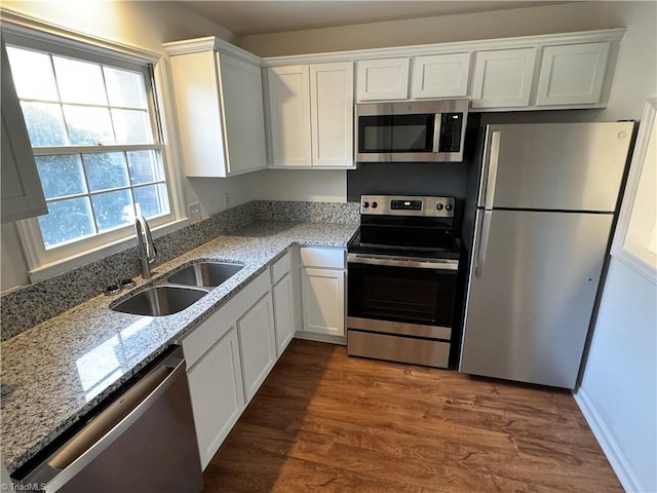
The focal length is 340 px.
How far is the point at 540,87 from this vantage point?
2137 millimetres

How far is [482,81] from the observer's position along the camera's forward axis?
7.21 feet

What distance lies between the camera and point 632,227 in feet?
5.83

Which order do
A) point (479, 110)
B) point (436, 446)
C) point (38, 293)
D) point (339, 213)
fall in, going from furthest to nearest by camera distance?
1. point (339, 213)
2. point (479, 110)
3. point (436, 446)
4. point (38, 293)

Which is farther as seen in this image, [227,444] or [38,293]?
[227,444]

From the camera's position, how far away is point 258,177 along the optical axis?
311 centimetres

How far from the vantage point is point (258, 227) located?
2914 mm

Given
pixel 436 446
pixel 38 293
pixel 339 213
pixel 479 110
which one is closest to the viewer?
pixel 38 293

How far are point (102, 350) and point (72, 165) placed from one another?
3.04 feet

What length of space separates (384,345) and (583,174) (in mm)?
1643

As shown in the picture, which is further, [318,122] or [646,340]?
[318,122]

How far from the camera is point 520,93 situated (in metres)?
2.17

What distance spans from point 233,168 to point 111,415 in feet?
5.22

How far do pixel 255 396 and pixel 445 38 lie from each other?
9.27 ft

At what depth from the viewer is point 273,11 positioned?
228cm

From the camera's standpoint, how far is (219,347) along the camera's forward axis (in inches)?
65.1

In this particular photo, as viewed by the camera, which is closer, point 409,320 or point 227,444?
point 227,444

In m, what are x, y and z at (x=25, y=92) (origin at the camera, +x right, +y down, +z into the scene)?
(-1.26, -0.64, 1.42)

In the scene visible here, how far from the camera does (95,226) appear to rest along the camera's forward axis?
173 centimetres

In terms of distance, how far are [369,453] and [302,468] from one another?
1.20ft

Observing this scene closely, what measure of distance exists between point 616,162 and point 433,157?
37.9 inches

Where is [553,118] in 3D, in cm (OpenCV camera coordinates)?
(157, -89, 238)

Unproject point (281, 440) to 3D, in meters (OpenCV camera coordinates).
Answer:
(-0.26, 1.10, 1.93)
